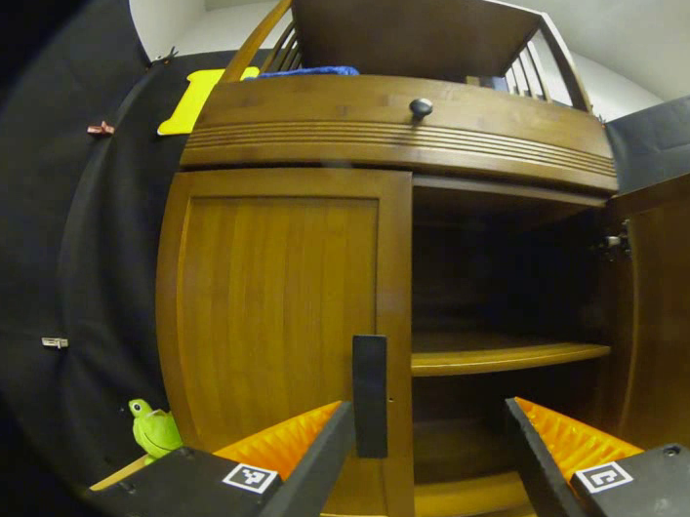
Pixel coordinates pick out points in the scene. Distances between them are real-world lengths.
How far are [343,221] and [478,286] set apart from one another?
44.9 cm

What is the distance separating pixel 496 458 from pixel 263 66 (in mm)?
1047

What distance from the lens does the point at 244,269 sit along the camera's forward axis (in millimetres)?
335

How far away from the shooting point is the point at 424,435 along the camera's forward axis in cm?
62.0

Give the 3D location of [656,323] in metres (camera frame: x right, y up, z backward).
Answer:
(0.352, -0.091, -0.219)

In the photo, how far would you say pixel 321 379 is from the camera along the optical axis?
1.034ft

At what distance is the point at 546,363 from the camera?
292 mm

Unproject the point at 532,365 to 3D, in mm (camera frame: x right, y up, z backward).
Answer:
(210, -145, -296)

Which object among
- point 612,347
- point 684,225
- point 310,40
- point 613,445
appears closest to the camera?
point 613,445

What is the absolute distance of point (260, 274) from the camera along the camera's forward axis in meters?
0.333

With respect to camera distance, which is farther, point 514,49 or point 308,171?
point 514,49

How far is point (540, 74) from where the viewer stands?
20.14 inches

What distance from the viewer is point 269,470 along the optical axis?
7.8 cm

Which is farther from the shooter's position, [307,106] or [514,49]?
[514,49]

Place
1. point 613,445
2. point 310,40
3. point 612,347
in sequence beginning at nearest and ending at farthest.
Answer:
point 613,445
point 612,347
point 310,40

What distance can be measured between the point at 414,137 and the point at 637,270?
342 millimetres

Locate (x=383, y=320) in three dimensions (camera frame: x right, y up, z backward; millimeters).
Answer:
(38, -72, -314)

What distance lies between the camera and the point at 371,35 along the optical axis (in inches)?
25.76

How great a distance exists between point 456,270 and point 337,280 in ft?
1.364

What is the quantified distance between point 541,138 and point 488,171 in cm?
11.1

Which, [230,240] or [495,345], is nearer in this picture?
[230,240]

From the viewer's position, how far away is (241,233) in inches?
13.33

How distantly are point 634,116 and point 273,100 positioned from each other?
1547 mm
